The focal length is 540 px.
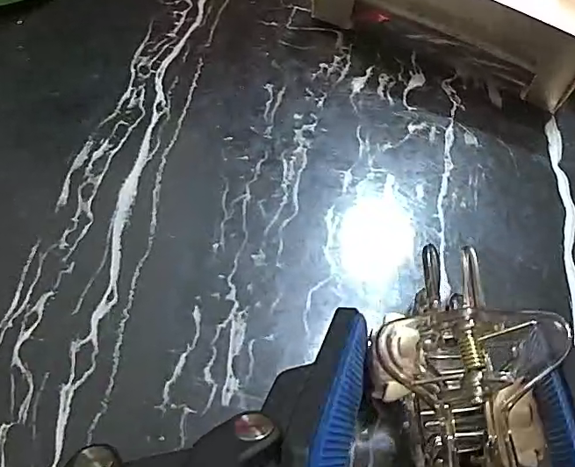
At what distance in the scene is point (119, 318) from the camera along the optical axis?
134 millimetres

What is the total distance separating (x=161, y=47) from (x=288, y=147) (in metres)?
0.06

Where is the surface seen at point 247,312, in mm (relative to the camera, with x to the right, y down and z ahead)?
(-11, 20, 137)

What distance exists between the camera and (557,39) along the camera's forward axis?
151 mm

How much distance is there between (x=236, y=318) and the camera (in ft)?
0.45

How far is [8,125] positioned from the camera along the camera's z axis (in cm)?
16.1

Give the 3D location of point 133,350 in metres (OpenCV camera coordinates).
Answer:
(-0.040, 0.029, 0.130)

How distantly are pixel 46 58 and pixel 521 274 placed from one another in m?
0.18

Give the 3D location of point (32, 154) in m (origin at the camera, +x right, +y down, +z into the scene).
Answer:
(-0.082, -0.022, 0.156)

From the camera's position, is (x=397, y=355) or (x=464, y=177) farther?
(x=464, y=177)

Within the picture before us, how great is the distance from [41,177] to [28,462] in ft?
0.26

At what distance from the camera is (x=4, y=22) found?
185 mm

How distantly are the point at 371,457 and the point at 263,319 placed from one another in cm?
4.3

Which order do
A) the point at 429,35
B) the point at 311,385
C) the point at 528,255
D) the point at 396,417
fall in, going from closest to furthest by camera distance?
the point at 311,385 → the point at 396,417 → the point at 528,255 → the point at 429,35

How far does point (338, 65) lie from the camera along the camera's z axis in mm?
184

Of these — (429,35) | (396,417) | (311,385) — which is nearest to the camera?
(311,385)

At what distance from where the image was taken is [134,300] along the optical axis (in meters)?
0.14

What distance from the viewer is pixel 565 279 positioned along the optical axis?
0.15 m

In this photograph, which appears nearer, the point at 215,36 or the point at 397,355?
the point at 397,355

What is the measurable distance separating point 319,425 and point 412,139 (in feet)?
0.36

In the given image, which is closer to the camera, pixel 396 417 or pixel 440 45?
pixel 396 417

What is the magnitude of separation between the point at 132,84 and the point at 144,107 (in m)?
0.01

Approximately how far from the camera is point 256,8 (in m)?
0.20
